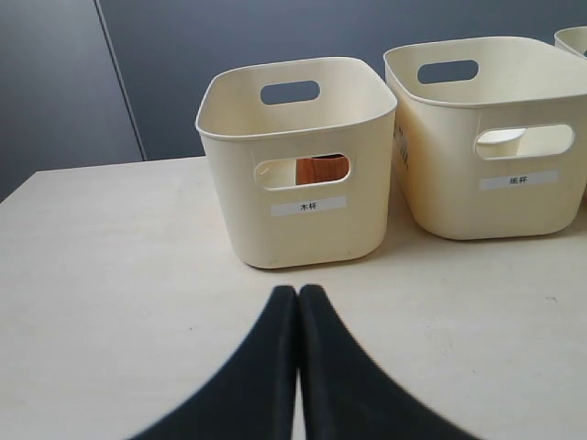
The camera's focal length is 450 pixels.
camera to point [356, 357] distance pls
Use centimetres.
8.1 cm
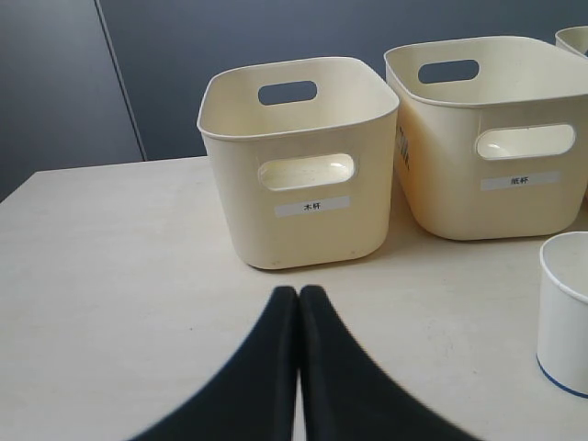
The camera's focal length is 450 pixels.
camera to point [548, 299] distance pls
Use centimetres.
30.0 cm
